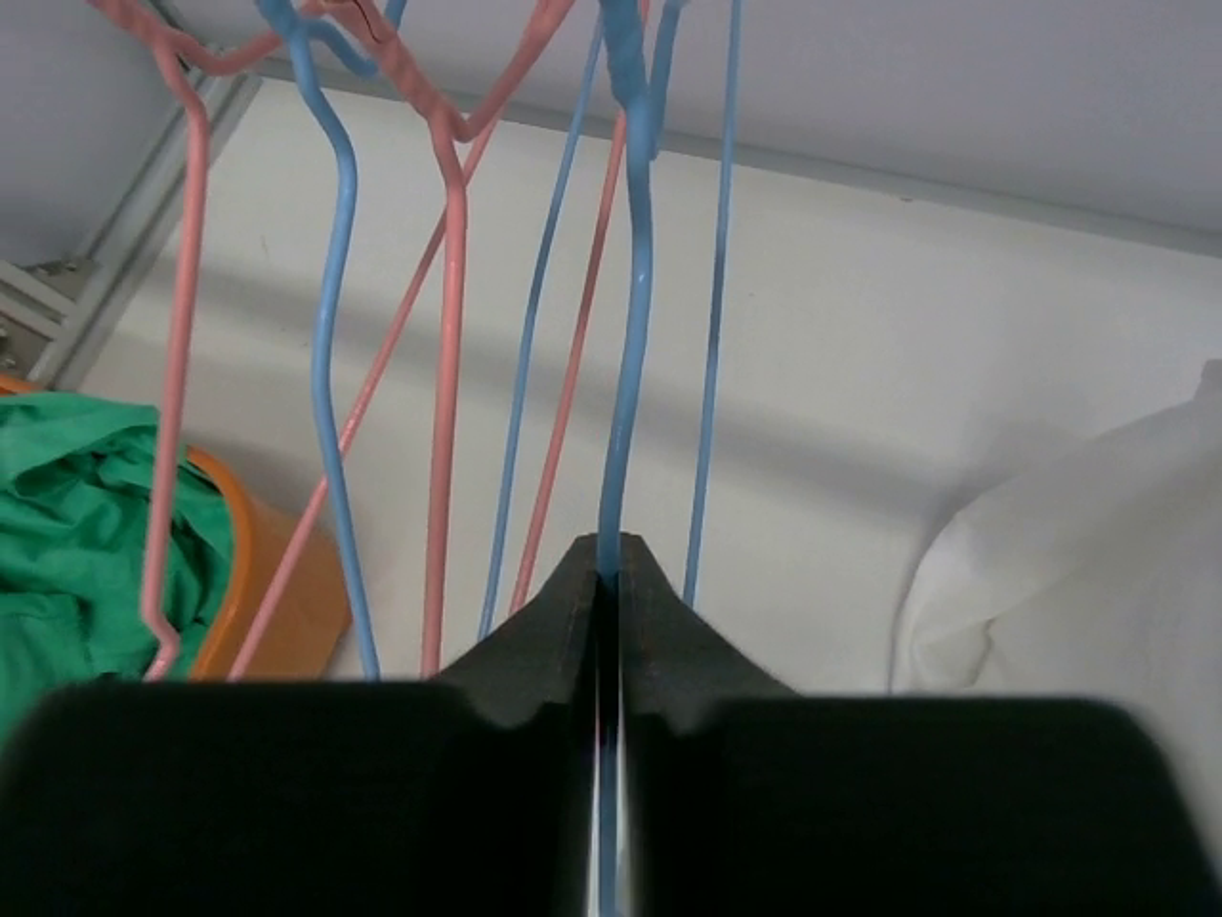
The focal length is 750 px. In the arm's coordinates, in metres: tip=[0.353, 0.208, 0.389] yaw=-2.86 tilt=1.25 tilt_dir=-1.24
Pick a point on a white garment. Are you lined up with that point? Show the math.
White garment: at (1075, 581)
Where the gripper would land if lowered straight down: (698, 689)
Gap right in the image ≈ 0.246 m
Gap up in the image ≈ 0.063 m
Image right, in the arm's axes = (cos(yaw), sin(yaw)) = (cos(-2.86), sin(-2.86)) = (-0.961, -0.278)
Image up, in the arm's axes = (-sin(yaw), cos(yaw)) = (0.278, -0.961)
Move = gap right · image right + gap up · image up = 0.246 · (-0.961, -0.278) + 0.063 · (0.278, -0.961) = (-0.219, -0.129) m
Goal = tip + move = (0.353, 0.208) + (-0.219, -0.129) = (0.134, 0.079) m
Length of the move = √((-0.219)² + (-0.129)²) = 0.254 m
Lined up (within 0.02 m)? 0.254 ≥ 0.02, so no
